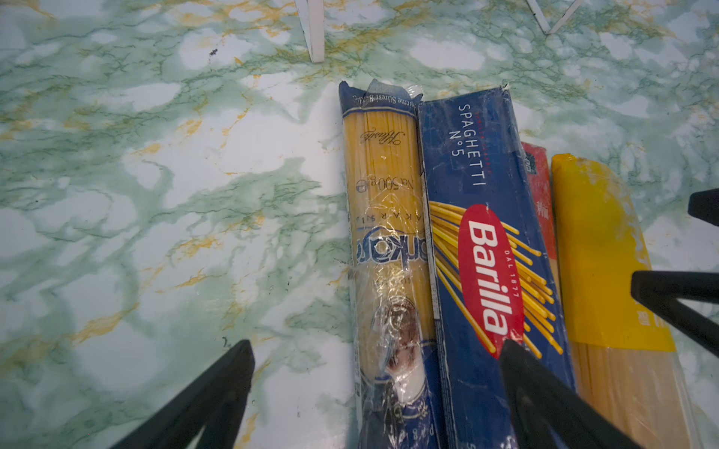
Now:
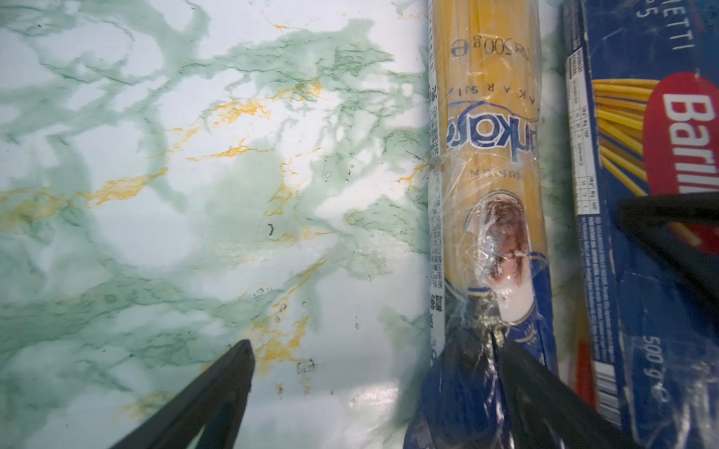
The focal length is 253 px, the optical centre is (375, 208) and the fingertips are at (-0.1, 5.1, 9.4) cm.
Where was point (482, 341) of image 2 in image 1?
[384, 421]
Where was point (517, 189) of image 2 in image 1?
[408, 291]
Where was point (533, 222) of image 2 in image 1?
[424, 315]
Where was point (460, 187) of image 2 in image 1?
[366, 294]
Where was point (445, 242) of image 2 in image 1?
[359, 339]
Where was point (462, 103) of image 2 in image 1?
[365, 229]
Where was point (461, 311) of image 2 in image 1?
[371, 396]
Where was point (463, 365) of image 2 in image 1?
[373, 441]
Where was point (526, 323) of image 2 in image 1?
[418, 401]
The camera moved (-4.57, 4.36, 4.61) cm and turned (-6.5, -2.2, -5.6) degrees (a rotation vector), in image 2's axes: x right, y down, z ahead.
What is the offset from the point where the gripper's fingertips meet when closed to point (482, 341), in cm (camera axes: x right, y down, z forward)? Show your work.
In image 1: (384, 421)
Lens distortion: small
With the camera's turn undone = (384, 421) rotated by (6.5, 2.2, 5.6) degrees = (375, 377)
Parallax in x = 375 − 482 = -107 px
Pixels from centre = 375 − 375 = 0 px
Depth = (focal length × move right − pixels from centre × move ahead) ÷ parallax = (253 × (-4.57) − 0 × 4.61) ÷ (-107) = (-1156.21 − 0) ÷ (-107) = -1156.21 ÷ (-107) = 10.8 cm
Right of the camera ≈ 4.6 cm
Down from the camera ≈ 5.3 cm
Offset = (right, down, depth) − fingertips = (4.6, 5.3, 10.8) − (-0.1, 5.1, 9.4) = (4.7, 0.2, 1.4) cm
Would the fingertips close on that exact spot? maybe
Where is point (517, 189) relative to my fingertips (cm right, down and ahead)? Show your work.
In image 1: (408, 291)
Lens distortion: small
With the camera's turn undone = (408, 291) rotated by (6.5, 2.2, 5.6) degrees = (410, 264)
Parallax in x = 410 − 517 = -107 px
Pixels from centre = 410 − 375 = 35 px
Depth = (focal length × move right − pixels from centre × move ahead) ÷ parallax = (253 × (-4.57) − 35 × 4.61) ÷ (-107) = (-1156.21 − 161.35) ÷ (-107) = -1317.56 ÷ (-107) = 12.3 cm
Right of the camera = (x − centre x) × depth ÷ focal length = (517 − 375) × 12.3 ÷ 253 = 6.9 cm
Down from the camera = (y − centre y) × depth ÷ focal length = (189 − 208) × 12.3 ÷ 253 = -0.9 cm
Offset = (right, down, depth) − fingertips = (6.9, -0.9, 12.3) − (-0.1, 5.1, 9.4) = (7.0, -6.0, 2.9) cm
Would the fingertips close on that exact spot? no
